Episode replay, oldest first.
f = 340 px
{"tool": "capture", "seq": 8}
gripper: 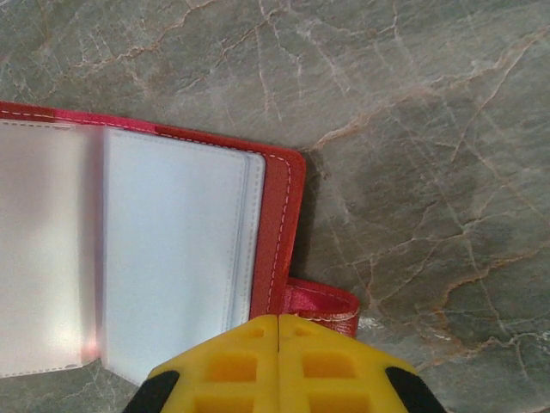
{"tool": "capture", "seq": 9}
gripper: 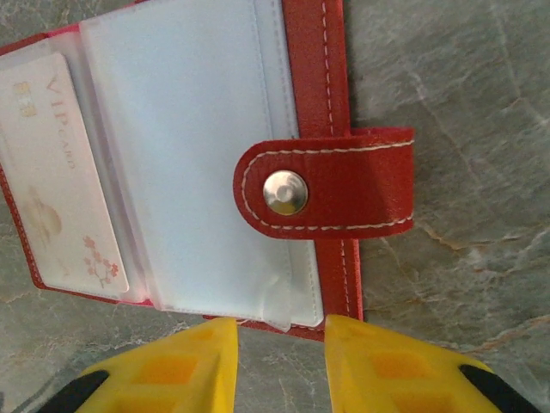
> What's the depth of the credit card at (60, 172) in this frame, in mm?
About 124 mm from the camera.
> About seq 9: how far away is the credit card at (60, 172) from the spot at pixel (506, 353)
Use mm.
Best guess: 153 mm.
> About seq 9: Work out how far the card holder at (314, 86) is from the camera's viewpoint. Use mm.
About 79 mm from the camera.
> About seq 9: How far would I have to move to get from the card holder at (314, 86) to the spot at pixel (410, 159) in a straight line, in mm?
Straight line: 28 mm.
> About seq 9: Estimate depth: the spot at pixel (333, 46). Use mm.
Maybe 76 mm.
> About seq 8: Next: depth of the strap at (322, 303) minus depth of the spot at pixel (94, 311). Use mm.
Roughly -26 mm.
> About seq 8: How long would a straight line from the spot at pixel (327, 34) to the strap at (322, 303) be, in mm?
I get 80 mm.
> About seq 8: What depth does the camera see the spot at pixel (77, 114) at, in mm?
It's roughly 119 mm from the lens.
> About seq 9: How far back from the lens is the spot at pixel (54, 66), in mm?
Looks like 110 mm.
